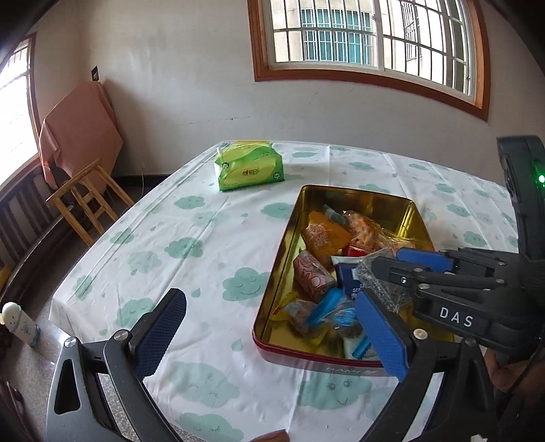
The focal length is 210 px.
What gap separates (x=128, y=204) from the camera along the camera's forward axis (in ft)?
3.045

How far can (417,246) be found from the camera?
0.761ft

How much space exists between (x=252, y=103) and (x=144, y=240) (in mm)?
1192

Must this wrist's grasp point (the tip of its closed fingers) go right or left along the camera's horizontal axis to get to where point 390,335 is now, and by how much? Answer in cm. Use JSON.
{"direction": "right", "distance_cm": 5.1}

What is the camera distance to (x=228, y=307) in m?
0.218

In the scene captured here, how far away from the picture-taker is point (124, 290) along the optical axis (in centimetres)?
23.5

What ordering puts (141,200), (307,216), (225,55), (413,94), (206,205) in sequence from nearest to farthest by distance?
(307,216)
(206,205)
(141,200)
(413,94)
(225,55)

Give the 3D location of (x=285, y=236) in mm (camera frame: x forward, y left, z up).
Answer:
(228, -16, -5)

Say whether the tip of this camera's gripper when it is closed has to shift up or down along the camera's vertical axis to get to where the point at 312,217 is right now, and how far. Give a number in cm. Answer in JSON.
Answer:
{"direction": "up", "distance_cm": 5.3}

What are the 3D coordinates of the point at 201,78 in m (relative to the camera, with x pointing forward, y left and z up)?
(1.111, 0.487, 1.059)

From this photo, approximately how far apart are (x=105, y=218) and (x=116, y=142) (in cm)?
104.2

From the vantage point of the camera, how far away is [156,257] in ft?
0.924

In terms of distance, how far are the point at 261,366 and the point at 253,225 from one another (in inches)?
8.09

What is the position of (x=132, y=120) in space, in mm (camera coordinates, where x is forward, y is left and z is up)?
(1454, 1308, 1046)

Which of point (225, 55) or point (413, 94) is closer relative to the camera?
point (413, 94)

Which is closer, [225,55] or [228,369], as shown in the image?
[228,369]

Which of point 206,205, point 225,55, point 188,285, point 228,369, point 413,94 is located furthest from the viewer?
point 225,55

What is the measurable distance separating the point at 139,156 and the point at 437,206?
2.274 m

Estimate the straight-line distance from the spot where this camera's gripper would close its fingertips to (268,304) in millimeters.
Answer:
62

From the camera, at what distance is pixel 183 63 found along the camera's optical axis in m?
1.045

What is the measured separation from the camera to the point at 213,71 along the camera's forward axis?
1.062 meters

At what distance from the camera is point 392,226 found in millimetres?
297

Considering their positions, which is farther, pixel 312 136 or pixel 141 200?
pixel 312 136

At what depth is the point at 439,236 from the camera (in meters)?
0.269

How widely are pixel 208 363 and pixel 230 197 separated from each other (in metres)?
0.294

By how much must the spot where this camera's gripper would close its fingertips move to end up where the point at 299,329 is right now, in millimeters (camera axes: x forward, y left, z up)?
(47, -26, -56)

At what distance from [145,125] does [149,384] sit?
78.66 inches
